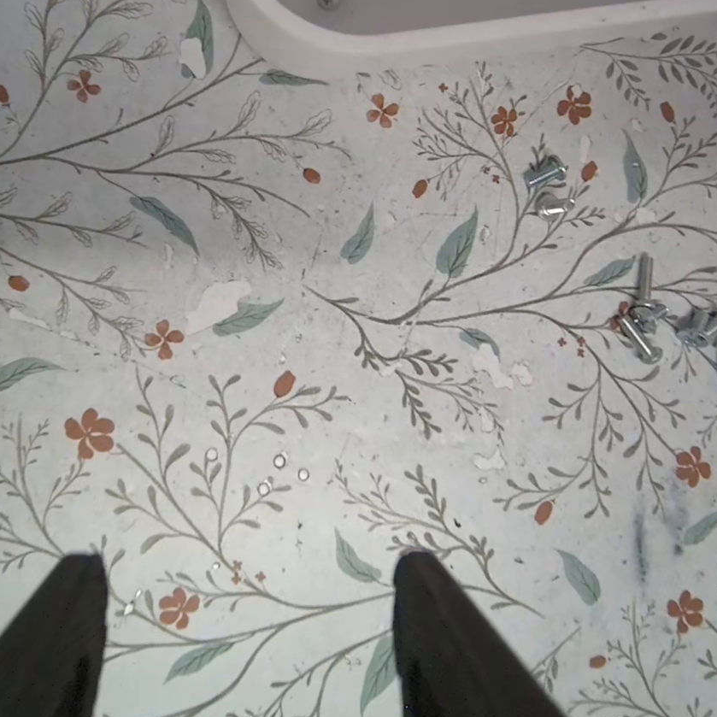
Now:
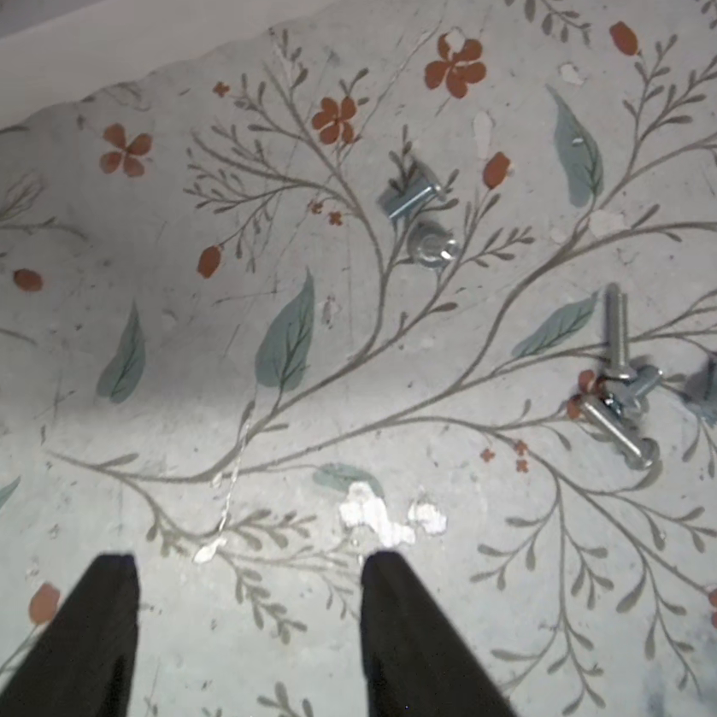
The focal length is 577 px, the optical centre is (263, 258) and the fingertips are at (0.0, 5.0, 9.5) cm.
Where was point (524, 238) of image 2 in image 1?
[599, 214]
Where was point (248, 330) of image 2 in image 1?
[436, 235]
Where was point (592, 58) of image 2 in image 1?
[649, 119]
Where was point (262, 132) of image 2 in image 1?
[462, 118]
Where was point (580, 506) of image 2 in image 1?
[610, 385]
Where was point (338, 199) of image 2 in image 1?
[499, 168]
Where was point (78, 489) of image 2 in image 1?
[318, 313]
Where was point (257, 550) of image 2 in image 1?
[419, 375]
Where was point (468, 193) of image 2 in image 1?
[572, 181]
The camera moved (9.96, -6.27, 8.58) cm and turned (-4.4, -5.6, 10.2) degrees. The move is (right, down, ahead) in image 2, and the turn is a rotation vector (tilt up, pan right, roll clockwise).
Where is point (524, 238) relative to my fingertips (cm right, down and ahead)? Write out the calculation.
Same point in image 1: (599, 214)
Lens distortion: small
Without the rotation = (599, 214) rotated by (4.4, 5.6, -10.2) degrees = (666, 96)
Shift in x = 666 - 524 = 142 px
Pixels from centre = 666 - 263 = 403 px
Depth = (focal length * move right - pixels from centre * move ahead) / shift = (577 * 9.96 - 403 * 8.58) / 142 = (5746.92 - 3457.74) / 142 = 2289.18 / 142 = 16.1 cm
Right of the camera = (x - centre x) * depth / focal length = (524 - 263) * 16.1 / 577 = 7.3 cm
Down from the camera = (y - centre y) * depth / focal length = (238 - 258) * 16.1 / 577 = -0.6 cm
From the fingertips = (right, down, depth) - fingertips = (7.3, -0.6, 16.1) - (0.0, 5.0, 9.5) = (7.3, -5.6, 6.6) cm
Between the fingers? no
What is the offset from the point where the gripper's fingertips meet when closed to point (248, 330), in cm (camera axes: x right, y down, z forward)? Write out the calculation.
Same point in image 1: (436, 235)
Lens distortion: small
Without the rotation = (436, 235) rotated by (4.4, 5.6, -10.2) degrees = (490, 152)
Shift in x = 490 - 248 = 242 px
Pixels from centre = 490 - 263 = 227 px
Depth = (focal length * move right - pixels from centre * move ahead) / shift = (577 * 9.96 - 227 * 8.58) / 242 = (5746.92 - 1947.66) / 242 = 3799.26 / 242 = 15.7 cm
Right of the camera ≈ -0.4 cm
Down from the camera ≈ 1.8 cm
From the fingertips = (right, down, depth) - fingertips = (-0.4, 1.8, 15.7) - (0.0, 5.0, 9.5) = (-0.4, -3.2, 6.2) cm
Between the fingers? no
